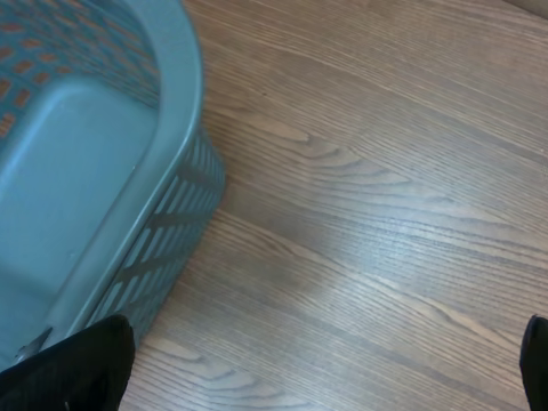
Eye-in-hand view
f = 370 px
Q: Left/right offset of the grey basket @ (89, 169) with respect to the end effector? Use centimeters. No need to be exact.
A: left by 28 centimeters
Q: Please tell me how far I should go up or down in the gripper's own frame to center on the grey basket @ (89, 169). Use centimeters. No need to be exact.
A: down by 8 centimeters
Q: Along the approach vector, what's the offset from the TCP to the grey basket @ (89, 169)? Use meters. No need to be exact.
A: 0.34 meters
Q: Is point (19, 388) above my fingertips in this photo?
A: no
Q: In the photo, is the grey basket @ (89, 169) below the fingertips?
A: no
